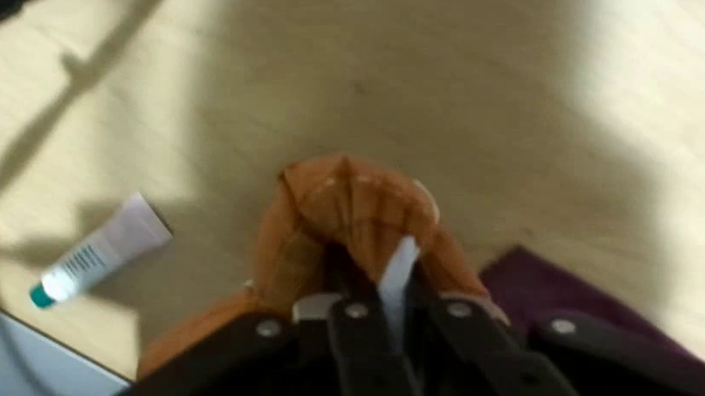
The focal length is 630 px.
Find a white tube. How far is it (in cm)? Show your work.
Pixel: (108, 248)
Edges: (38, 307), (156, 213)
Apparent size = sqrt((156 - 38)^2 + (307 - 213)^2) = 151 px
Real size ≈ 6.9 cm
Distance from the camera = focal length * real size / apparent size = 630 * 6.9 / 151 = 28.8 cm
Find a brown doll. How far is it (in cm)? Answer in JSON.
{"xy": [350, 204], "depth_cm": 15.8}
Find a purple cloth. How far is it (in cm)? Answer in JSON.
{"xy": [567, 293], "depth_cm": 26.0}
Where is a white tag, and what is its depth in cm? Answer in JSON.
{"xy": [396, 266], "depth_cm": 14.7}
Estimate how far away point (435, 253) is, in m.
0.15
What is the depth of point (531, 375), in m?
0.10
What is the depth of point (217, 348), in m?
0.12
